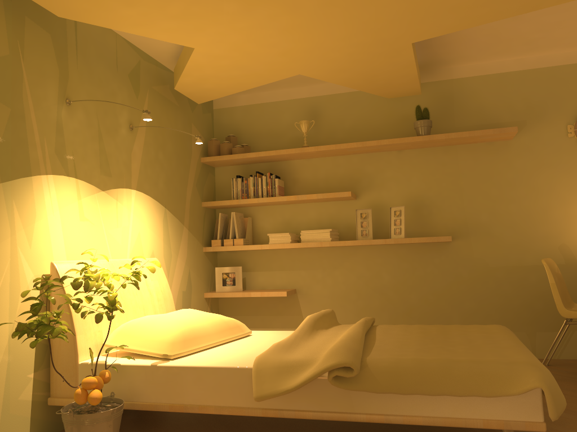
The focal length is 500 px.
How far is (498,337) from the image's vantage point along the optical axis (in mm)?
2512

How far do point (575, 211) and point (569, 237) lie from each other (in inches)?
8.1

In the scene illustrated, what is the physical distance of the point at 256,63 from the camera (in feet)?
10.9

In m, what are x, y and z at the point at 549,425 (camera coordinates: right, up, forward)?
(1.27, -1.02, 2.43)

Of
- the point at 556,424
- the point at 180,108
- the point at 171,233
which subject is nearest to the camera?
the point at 556,424

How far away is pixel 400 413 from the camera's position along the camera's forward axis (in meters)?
2.04

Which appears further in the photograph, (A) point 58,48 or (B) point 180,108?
(B) point 180,108

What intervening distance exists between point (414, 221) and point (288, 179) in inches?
46.2

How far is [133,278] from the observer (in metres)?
3.15

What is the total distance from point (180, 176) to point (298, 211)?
3.57 feet

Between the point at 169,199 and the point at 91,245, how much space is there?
3.29 ft

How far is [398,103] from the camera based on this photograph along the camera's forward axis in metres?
4.30

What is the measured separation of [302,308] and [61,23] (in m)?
2.86

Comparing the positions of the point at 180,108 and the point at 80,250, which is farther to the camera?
the point at 180,108

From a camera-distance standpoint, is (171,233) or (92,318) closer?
(92,318)

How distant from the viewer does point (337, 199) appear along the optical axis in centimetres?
430

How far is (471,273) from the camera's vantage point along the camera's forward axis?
4052 millimetres

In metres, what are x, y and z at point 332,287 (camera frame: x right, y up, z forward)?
(0.39, -0.62, 4.36)

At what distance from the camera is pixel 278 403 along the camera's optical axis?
2187 millimetres

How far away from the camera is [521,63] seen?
4.05m

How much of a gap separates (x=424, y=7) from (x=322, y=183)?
2.03m

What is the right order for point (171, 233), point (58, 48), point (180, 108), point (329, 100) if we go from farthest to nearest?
1. point (329, 100)
2. point (180, 108)
3. point (171, 233)
4. point (58, 48)

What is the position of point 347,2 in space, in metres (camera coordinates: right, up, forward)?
(0.30, 1.09, 2.55)
